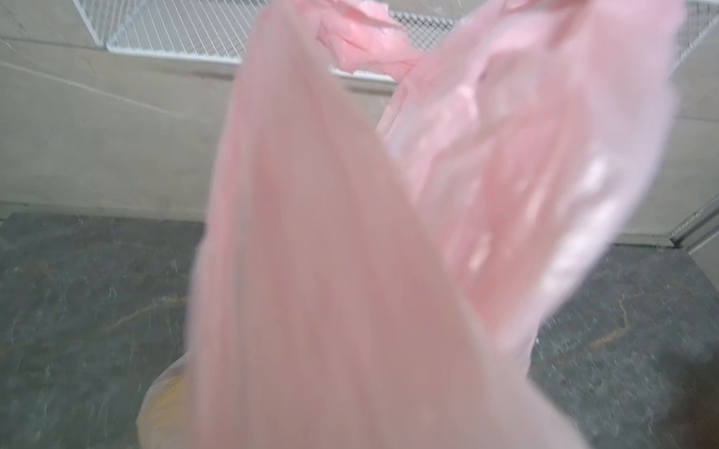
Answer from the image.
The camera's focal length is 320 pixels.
- What's the z-distance of point (104,129) from the camera? In inches, please.
- ~16.2 inches
- Point (566,334) is how far from the camera? In inches, please.
- ~17.1 inches
- Can you see whether point (57,329) or point (90,251) is farther from the camera?
- point (90,251)
